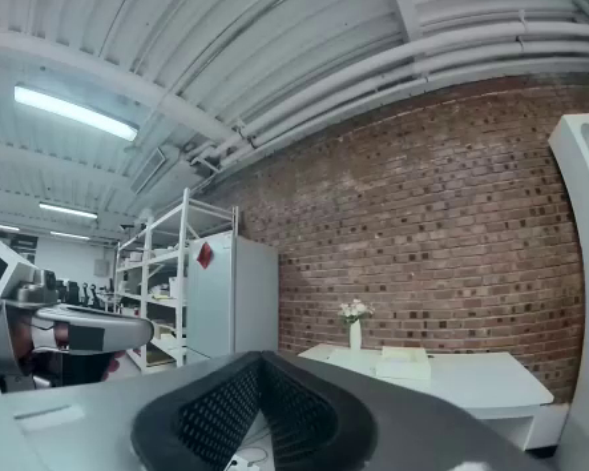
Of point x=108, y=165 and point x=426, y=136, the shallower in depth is point x=426, y=136.
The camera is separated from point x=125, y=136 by 144 centimetres.
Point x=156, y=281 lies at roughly 205 centimetres from the camera.
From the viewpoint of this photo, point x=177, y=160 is 208 centimetres away.
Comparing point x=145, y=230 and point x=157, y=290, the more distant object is point x=145, y=230.
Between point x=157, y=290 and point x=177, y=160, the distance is 153 centimetres.
